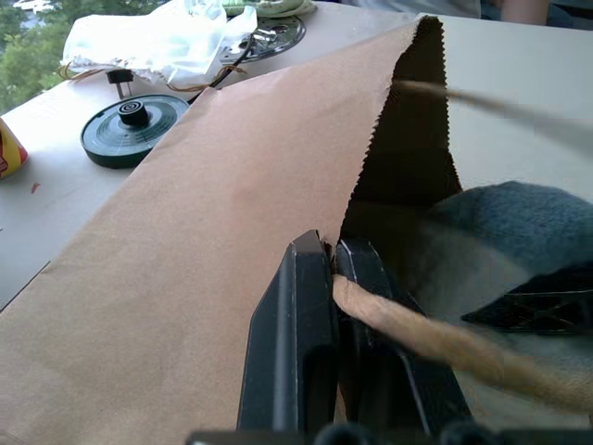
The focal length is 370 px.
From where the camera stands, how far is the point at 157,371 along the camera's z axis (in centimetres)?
10.8

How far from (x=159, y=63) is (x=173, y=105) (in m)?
0.074

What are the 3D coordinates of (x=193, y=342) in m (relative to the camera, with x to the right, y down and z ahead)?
(-0.032, 0.038, 0.113)

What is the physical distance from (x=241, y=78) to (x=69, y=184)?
0.775ft

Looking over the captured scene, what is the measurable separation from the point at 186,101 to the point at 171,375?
37.9cm

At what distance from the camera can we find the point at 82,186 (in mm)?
351

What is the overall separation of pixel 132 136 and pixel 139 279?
27.9cm

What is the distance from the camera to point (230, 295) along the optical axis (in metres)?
0.116

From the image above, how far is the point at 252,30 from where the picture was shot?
0.481m

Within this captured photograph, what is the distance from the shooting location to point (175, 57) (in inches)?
17.34

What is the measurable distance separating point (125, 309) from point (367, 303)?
0.099 m

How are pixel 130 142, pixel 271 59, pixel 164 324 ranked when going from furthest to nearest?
pixel 271 59
pixel 130 142
pixel 164 324

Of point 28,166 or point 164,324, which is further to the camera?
point 28,166

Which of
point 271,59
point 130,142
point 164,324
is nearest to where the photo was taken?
point 164,324

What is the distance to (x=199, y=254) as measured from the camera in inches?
5.32

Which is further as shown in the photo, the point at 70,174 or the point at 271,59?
the point at 271,59

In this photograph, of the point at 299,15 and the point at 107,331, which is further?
the point at 299,15

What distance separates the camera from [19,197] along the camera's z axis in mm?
349

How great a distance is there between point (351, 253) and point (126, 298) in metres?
0.093

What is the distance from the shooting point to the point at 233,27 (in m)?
0.480

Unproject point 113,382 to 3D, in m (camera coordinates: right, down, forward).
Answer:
(-0.056, 0.049, 0.111)

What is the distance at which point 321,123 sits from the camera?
0.423 ft

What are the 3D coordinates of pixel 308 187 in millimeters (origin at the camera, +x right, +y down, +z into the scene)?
(4, -11, 117)
